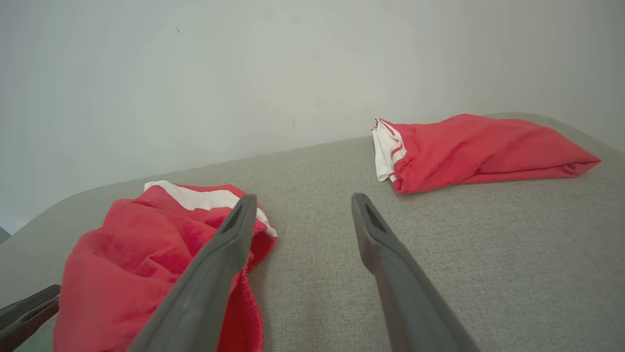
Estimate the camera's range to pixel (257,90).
51.7 centimeters
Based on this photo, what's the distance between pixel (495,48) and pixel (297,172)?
45.0 centimeters
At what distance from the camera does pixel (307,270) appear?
20.5 centimeters
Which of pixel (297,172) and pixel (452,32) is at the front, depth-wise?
Pixel (297,172)
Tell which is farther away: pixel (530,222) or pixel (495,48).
Pixel (495,48)
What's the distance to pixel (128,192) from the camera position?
41.8 centimeters
